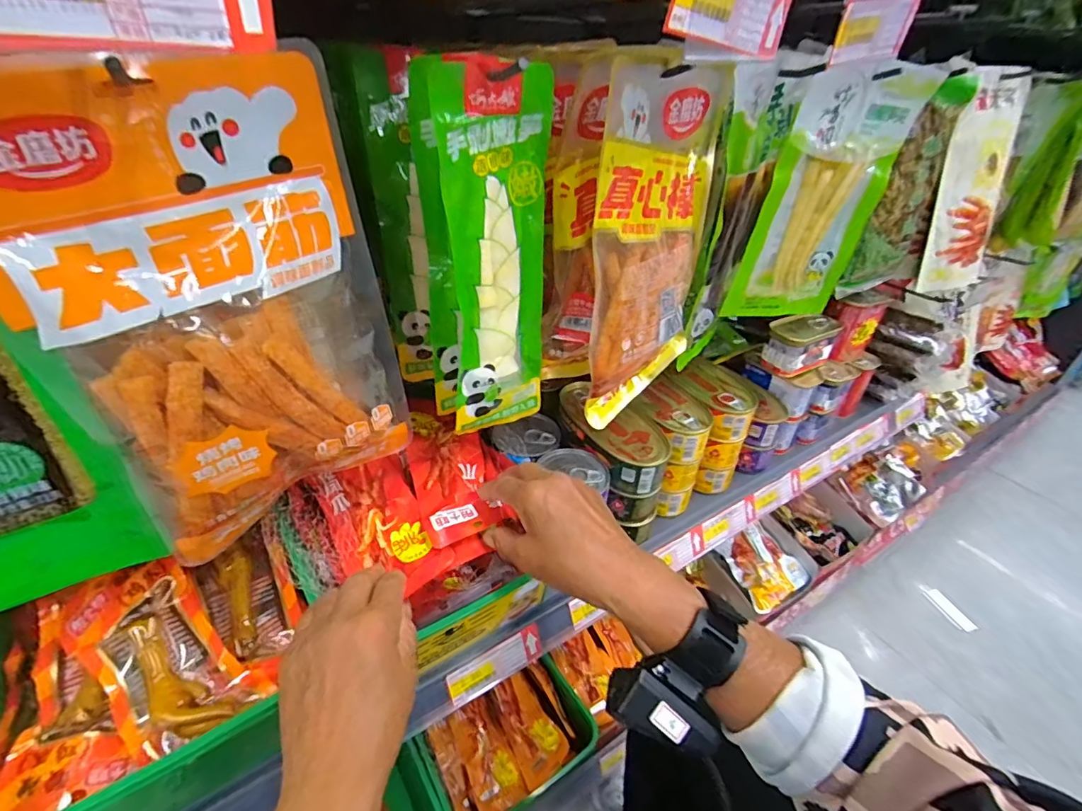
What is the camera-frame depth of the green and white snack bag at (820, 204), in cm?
53.6
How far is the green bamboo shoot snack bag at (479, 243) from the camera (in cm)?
36.3
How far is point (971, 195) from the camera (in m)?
0.641
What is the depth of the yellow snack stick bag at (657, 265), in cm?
40.8
